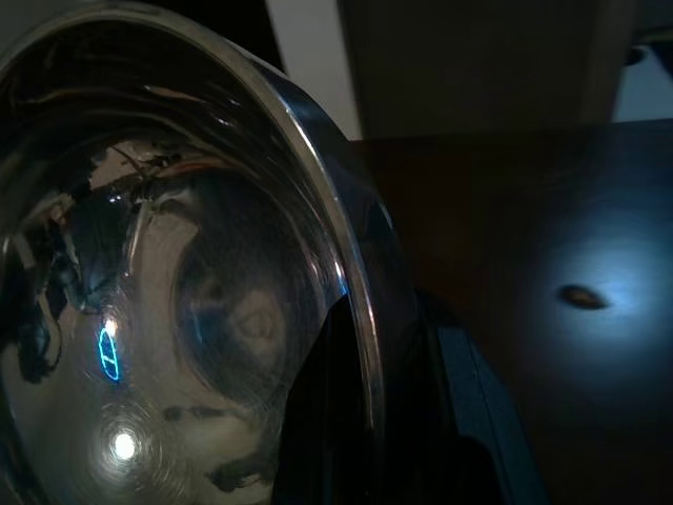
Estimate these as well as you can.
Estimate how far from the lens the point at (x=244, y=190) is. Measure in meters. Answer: Approximately 0.126 m.
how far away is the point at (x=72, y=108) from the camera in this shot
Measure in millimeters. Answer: Approximately 127 mm.
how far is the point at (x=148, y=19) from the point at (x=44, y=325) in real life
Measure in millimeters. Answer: Approximately 128 mm.
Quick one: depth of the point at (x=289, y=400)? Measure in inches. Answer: Approximately 2.7 in.
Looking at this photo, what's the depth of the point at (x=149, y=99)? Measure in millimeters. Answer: Approximately 120 mm.
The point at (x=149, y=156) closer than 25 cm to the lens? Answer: Yes.
